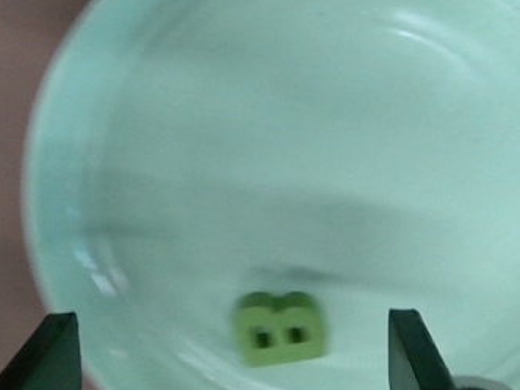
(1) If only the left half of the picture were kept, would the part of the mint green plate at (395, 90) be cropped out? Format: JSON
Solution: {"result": "yes"}
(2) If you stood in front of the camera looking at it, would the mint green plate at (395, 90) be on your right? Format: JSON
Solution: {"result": "no"}
